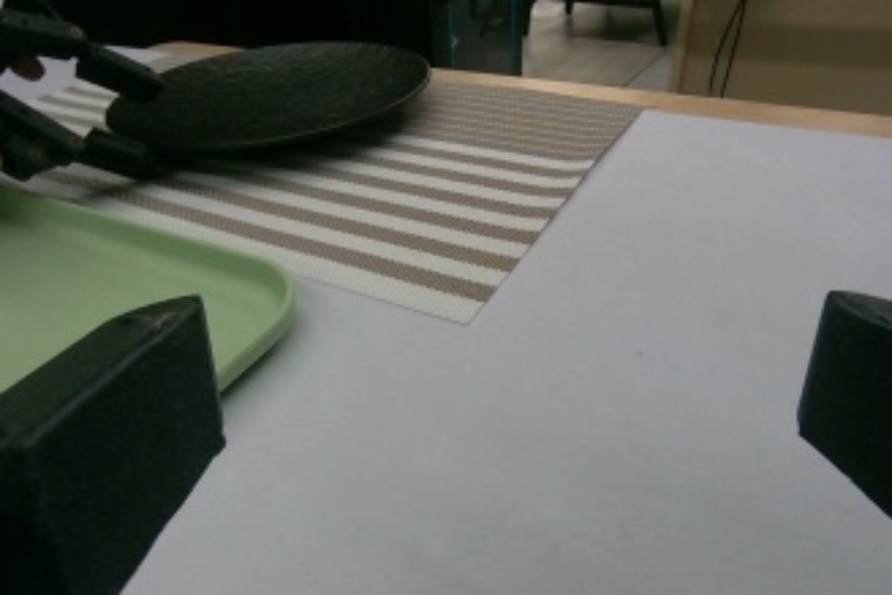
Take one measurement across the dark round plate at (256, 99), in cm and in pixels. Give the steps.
Real size ≈ 20.3 cm
Edges: (110, 125), (429, 67)
Apparent size = √((429 - 110)² + (125 - 67)²) = 324 px
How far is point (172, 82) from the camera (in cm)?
41.9
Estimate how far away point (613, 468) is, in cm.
16.9
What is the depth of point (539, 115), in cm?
38.3
